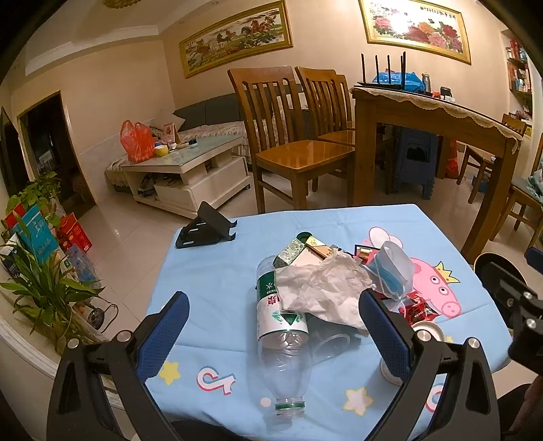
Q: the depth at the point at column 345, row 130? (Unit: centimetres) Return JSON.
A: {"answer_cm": 136}
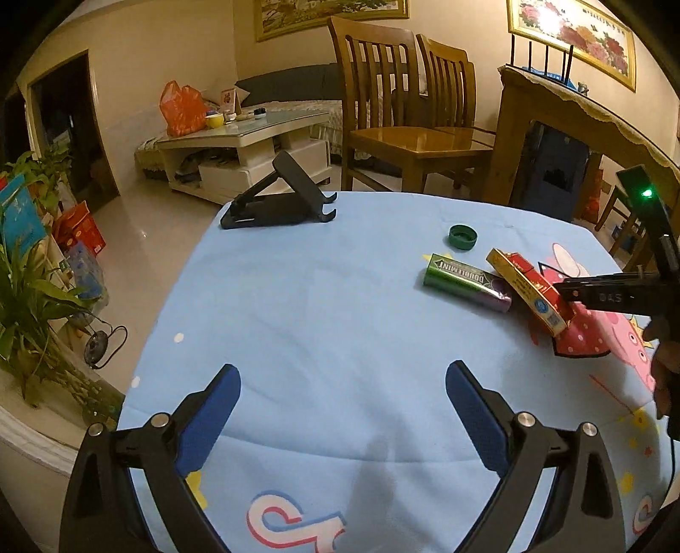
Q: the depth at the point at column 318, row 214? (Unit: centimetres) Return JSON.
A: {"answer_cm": 29}
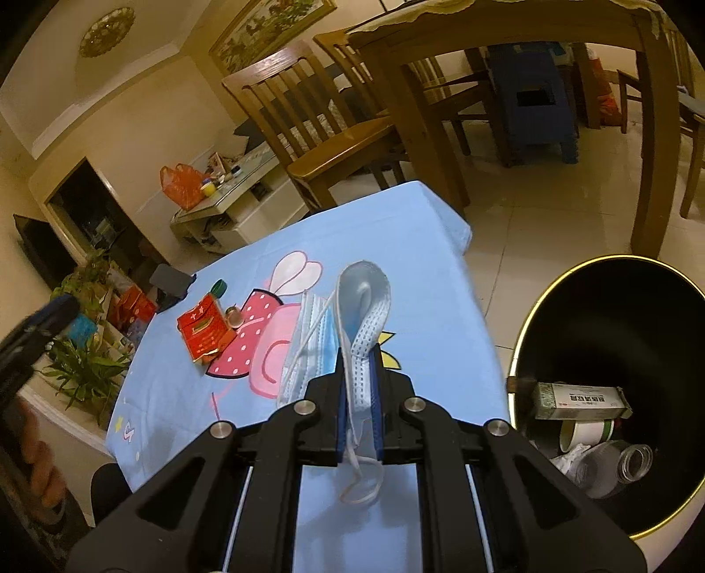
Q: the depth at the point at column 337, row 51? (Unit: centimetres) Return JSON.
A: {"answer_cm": 89}
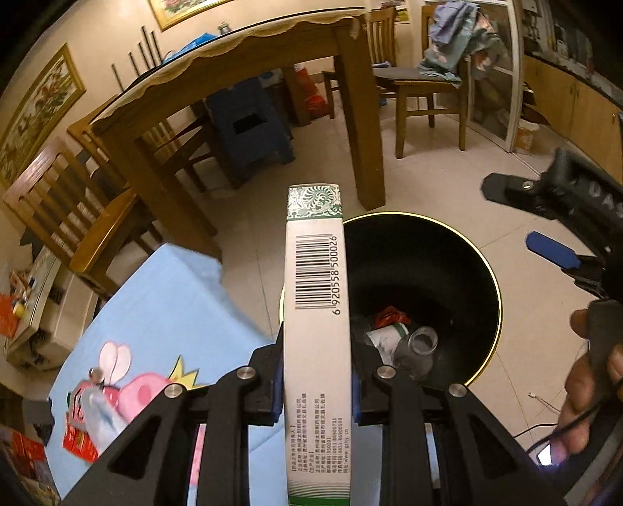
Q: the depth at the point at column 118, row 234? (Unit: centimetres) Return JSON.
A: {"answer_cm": 59}
